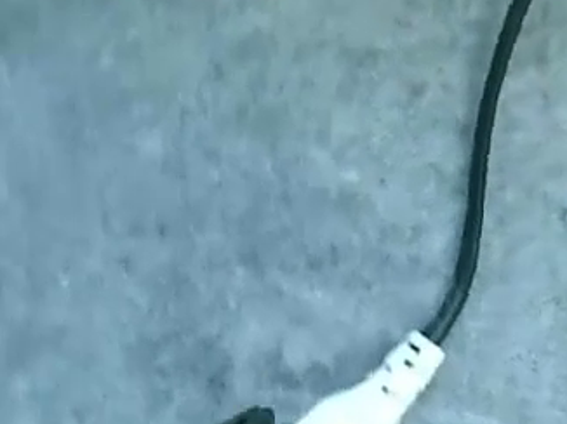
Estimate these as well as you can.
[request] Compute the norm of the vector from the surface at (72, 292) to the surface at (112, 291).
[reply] 10mm.
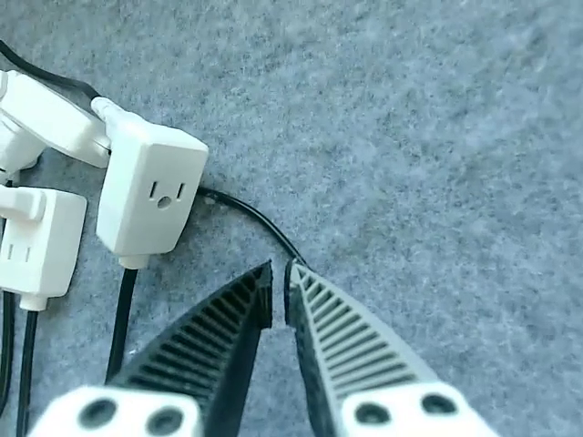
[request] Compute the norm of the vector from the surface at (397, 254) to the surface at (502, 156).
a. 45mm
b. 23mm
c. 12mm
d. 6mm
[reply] a
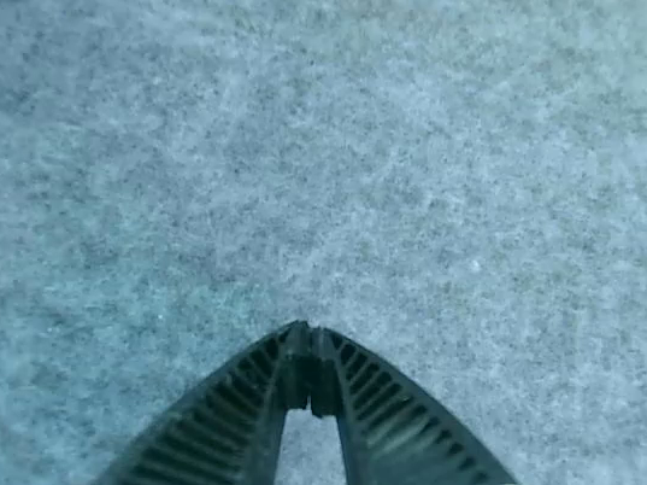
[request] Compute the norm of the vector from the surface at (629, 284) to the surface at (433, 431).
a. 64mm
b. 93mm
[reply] b
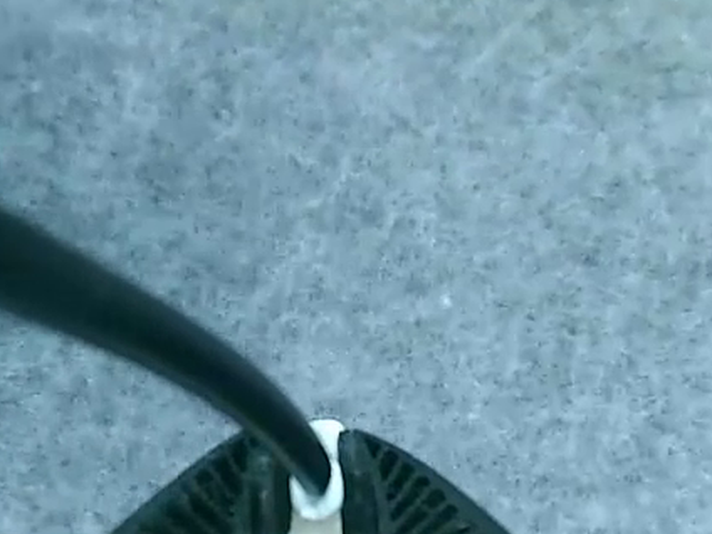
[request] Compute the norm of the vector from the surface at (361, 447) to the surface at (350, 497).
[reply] 9mm.
